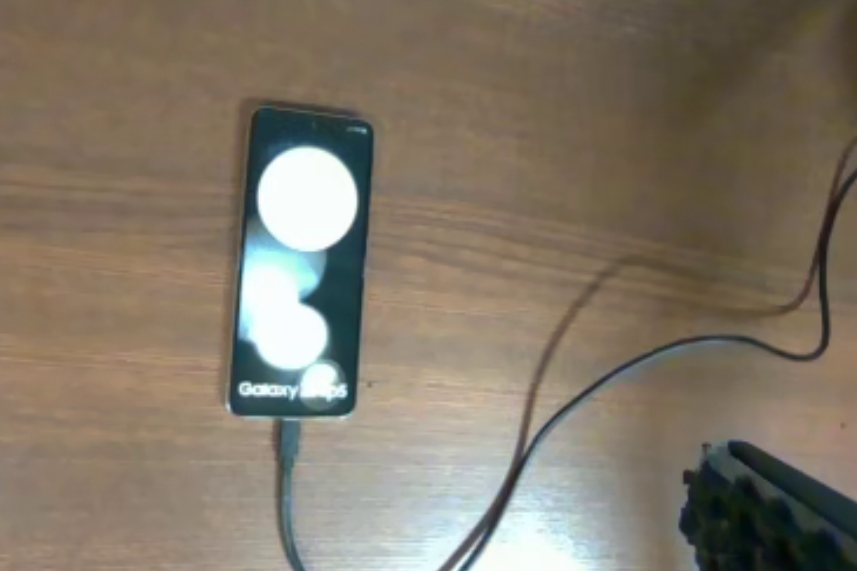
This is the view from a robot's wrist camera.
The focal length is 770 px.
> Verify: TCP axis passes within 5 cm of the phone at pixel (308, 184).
No.
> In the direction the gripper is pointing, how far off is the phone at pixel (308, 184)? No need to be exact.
31 cm more.
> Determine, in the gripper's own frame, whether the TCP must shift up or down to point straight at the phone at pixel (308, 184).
The gripper should go down.
